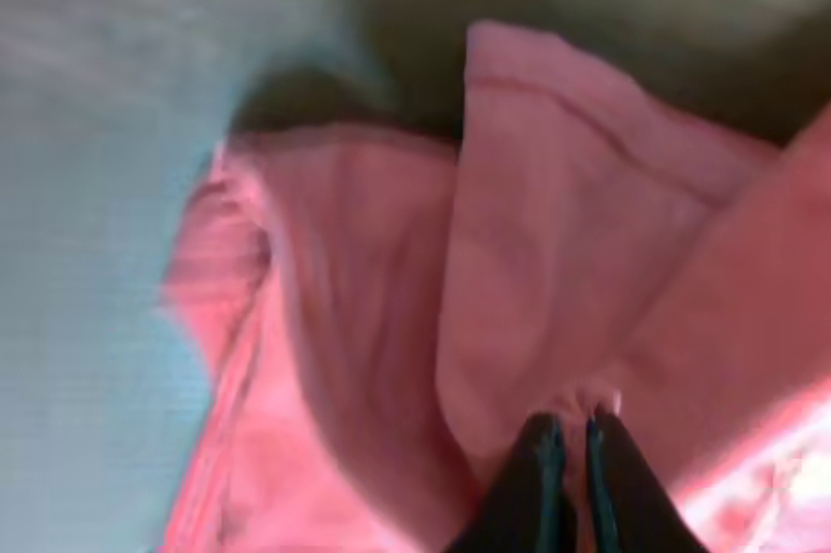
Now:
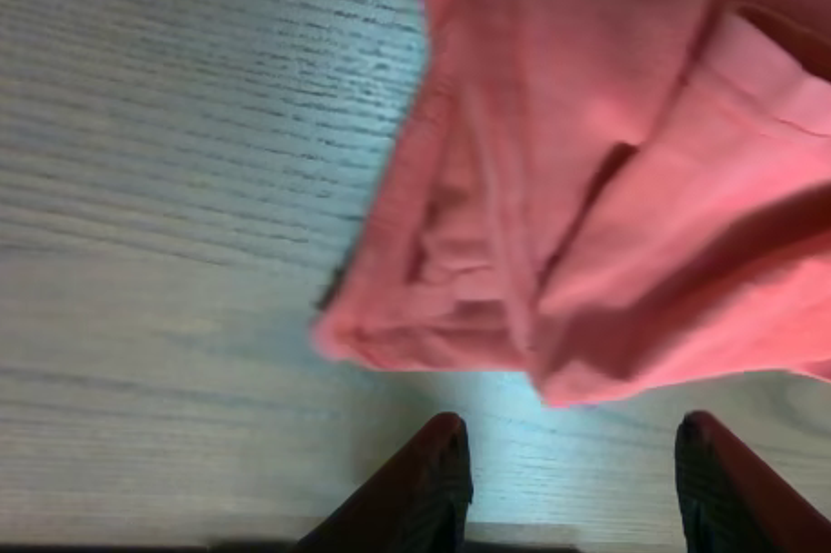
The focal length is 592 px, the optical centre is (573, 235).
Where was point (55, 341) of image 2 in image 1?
out of view
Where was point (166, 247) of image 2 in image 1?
out of view
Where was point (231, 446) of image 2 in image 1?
out of view
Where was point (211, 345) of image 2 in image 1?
out of view
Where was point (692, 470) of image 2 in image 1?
on the gripper
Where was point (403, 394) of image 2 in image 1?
out of view
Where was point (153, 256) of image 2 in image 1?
out of view
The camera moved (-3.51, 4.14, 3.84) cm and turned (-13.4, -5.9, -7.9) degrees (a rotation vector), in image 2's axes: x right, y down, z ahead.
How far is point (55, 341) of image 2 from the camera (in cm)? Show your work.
In image 1: out of view, so can't triangulate
Depth by eye ≈ 20.7 cm
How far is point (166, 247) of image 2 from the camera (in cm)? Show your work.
In image 1: out of view, so can't triangulate
Depth by eye ≈ 18.8 cm
